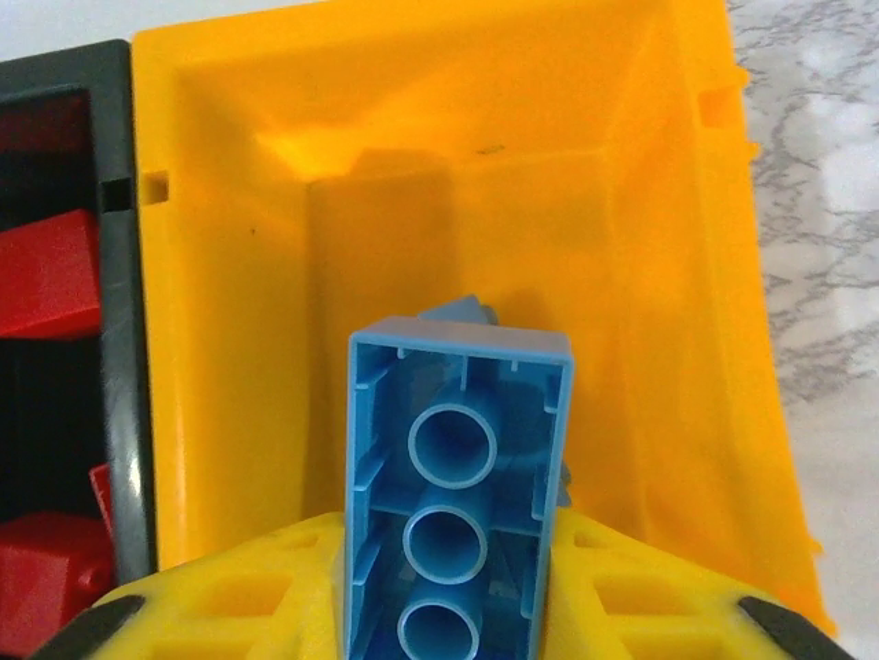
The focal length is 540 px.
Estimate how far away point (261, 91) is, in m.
0.123
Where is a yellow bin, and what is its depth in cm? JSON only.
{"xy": [355, 161], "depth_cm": 16.7}
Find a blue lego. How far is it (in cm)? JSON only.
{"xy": [459, 404], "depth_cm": 7.9}
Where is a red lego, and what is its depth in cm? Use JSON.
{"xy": [50, 294], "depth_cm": 16.5}
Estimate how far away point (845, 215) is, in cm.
16.5
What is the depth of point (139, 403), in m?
0.110
